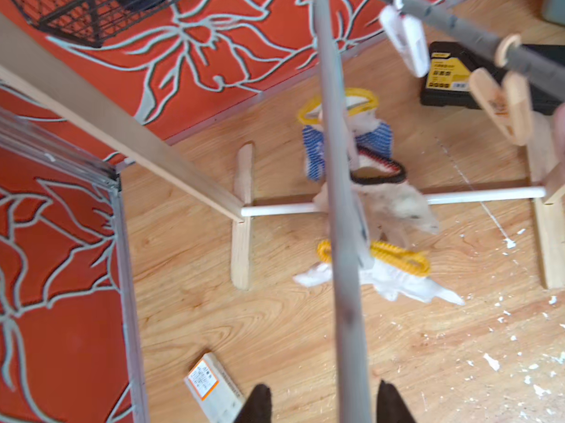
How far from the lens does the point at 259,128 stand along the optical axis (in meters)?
0.550

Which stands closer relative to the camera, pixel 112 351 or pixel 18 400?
pixel 18 400

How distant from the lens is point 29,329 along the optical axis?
17.94 inches

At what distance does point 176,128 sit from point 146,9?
13.16 inches

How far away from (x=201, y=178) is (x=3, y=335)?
0.314 meters

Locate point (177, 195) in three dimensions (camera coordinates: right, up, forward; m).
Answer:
(-0.179, 0.025, 0.571)

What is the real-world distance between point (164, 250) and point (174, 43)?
300 mm

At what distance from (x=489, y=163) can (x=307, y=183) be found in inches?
10.24

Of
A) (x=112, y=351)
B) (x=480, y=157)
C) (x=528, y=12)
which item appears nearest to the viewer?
(x=480, y=157)

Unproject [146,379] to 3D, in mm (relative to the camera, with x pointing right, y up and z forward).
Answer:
(-206, -244, 497)

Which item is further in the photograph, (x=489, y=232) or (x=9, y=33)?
(x=489, y=232)

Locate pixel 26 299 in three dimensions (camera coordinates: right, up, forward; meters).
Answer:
(-0.346, -0.114, 0.466)

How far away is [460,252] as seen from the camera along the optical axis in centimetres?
38.4

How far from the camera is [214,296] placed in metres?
0.494

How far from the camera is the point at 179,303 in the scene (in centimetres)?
51.2

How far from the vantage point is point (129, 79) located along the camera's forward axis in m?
0.512

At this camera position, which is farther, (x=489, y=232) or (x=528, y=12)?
(x=528, y=12)

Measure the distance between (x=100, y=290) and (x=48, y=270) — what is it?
87 millimetres

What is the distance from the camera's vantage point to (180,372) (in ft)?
1.575

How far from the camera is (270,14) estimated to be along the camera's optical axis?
47.3 centimetres

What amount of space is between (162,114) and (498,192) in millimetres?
551

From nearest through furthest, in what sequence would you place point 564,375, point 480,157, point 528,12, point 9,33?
point 9,33
point 564,375
point 480,157
point 528,12

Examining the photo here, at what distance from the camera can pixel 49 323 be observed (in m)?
0.481
